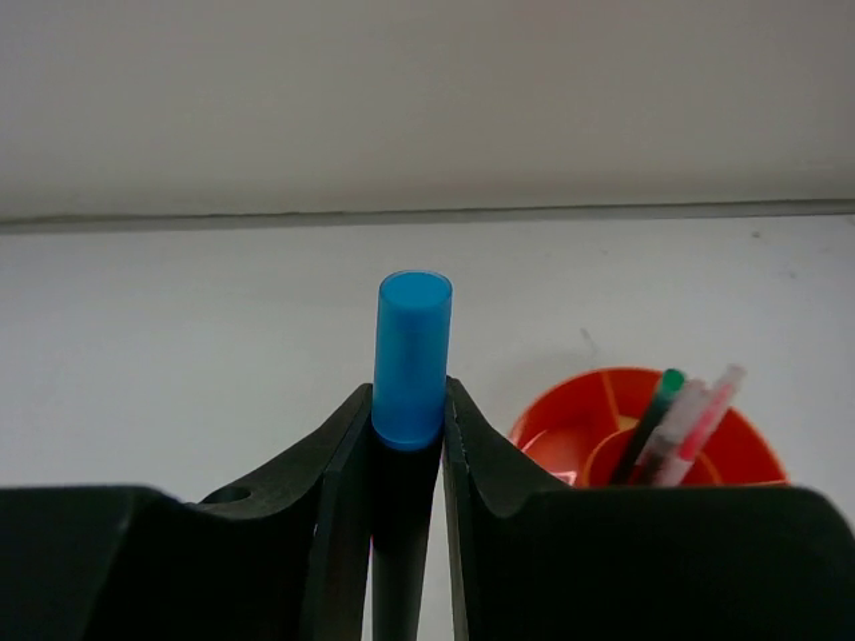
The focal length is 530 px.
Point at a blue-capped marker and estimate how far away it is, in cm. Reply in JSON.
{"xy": [414, 307], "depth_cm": 10.3}
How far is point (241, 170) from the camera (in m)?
0.491
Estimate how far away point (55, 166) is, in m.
0.501
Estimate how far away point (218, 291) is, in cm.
48.4
